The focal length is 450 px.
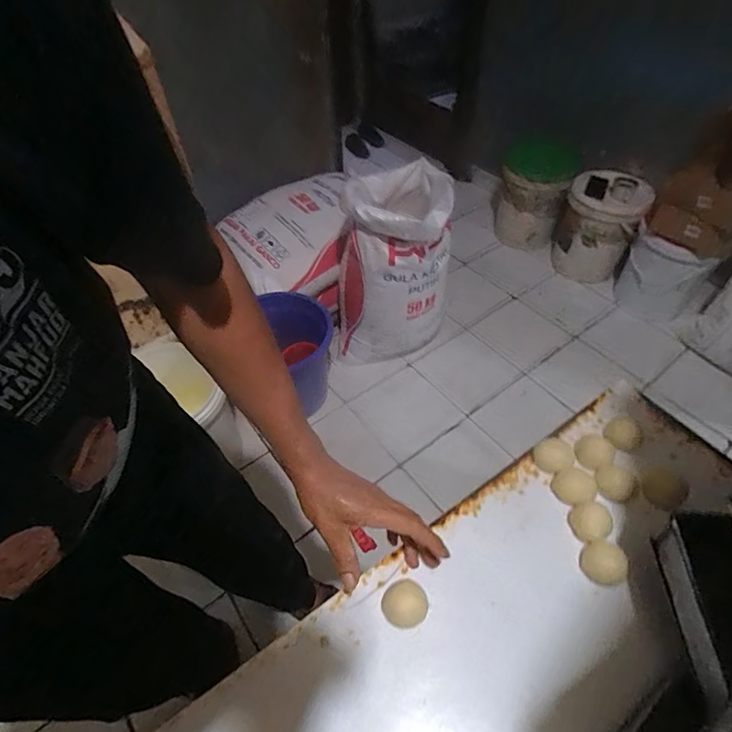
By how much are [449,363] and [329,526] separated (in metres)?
1.349

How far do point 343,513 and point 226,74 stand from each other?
5.453 ft

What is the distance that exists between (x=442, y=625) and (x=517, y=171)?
2.140 m

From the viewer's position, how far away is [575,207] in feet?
5.993

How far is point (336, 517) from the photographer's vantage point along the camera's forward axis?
1.489 ft

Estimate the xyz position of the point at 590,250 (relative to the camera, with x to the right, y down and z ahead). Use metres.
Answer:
(0.934, -0.479, 1.866)

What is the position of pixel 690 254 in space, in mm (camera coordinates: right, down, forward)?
(1131, -390, 1564)

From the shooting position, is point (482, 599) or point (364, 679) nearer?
point (364, 679)

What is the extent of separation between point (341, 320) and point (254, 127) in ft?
2.593

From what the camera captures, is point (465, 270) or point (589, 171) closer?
point (589, 171)

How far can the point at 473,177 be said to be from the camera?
94.84 inches

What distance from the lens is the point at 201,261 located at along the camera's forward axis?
359 mm

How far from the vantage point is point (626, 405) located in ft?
2.040

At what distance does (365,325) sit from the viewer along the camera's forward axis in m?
1.541

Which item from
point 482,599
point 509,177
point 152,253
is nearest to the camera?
point 152,253

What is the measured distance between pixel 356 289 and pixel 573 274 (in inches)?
43.65

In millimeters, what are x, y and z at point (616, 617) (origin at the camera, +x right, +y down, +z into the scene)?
(256, 257, 458)

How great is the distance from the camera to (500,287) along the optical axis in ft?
6.685

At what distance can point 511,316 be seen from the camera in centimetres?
196.3

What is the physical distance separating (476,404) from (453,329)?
1.469 feet

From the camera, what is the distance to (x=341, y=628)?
45.8 centimetres

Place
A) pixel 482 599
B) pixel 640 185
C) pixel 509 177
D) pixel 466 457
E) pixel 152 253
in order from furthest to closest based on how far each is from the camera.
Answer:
pixel 509 177, pixel 640 185, pixel 466 457, pixel 482 599, pixel 152 253

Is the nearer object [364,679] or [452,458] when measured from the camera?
[364,679]
